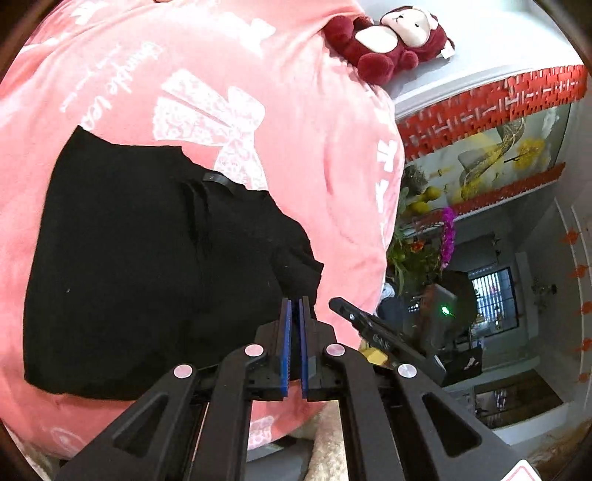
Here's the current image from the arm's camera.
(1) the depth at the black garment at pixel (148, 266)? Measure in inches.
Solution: 7.2 inches
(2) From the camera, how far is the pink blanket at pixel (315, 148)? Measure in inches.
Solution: 24.5 inches
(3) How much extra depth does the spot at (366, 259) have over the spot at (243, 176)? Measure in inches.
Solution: 10.2 inches
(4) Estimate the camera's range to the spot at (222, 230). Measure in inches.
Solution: 10.3 inches
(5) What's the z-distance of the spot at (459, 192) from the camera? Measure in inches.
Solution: 61.5 inches
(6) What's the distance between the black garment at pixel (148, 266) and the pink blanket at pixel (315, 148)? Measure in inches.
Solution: 22.3 inches
